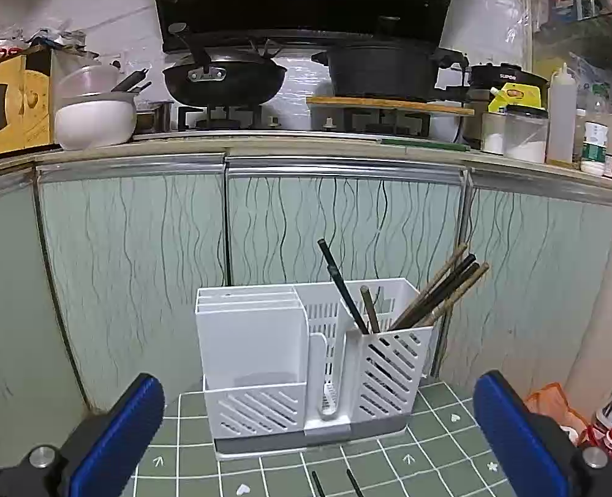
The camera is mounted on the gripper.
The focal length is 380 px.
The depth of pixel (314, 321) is 16.9 inches.
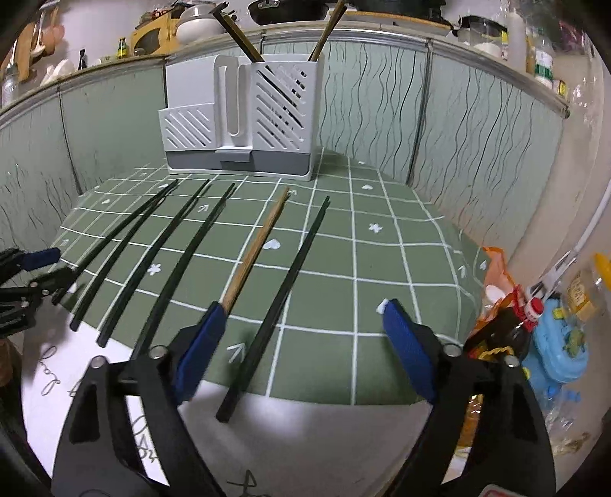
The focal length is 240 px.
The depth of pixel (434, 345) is 3.0 inches.
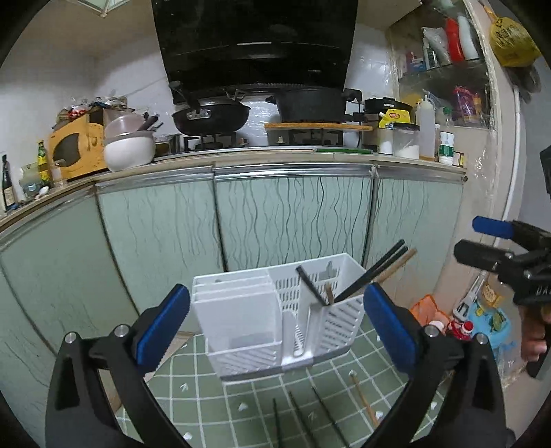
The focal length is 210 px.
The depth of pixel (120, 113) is 27.5 inches.
